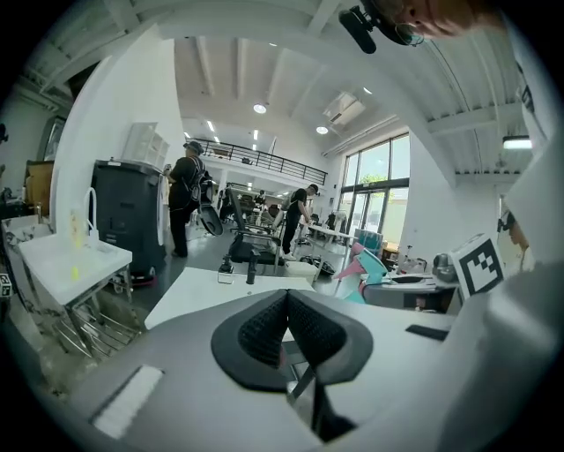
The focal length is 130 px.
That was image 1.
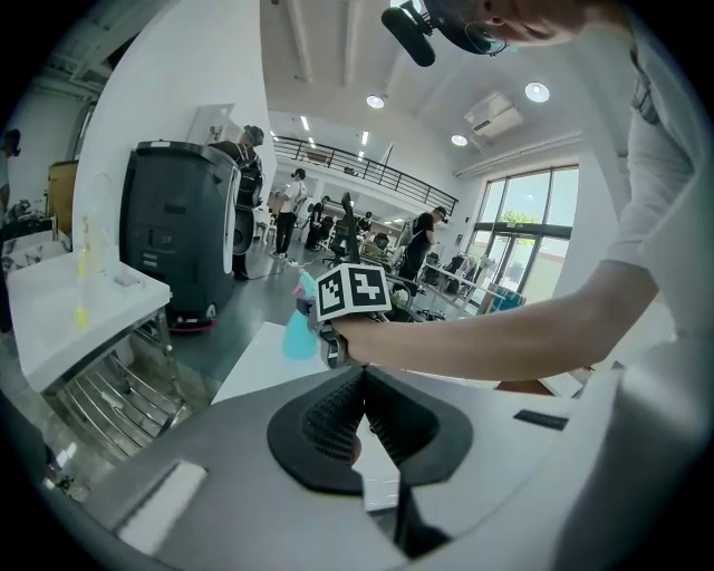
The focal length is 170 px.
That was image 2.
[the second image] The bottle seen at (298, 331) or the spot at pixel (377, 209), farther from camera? the spot at pixel (377, 209)
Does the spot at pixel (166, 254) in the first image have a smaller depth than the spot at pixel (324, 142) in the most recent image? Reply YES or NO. YES
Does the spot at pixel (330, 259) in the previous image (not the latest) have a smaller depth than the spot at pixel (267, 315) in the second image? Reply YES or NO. NO
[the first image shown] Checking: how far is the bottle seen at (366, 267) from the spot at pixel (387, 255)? 13.3 ft
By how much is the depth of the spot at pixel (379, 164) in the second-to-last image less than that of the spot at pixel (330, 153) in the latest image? 2.2 ft
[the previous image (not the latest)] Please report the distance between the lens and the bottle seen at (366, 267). 0.6 ft
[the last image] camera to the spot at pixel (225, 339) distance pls 2.8 ft
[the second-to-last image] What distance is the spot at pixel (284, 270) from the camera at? 3.9 ft
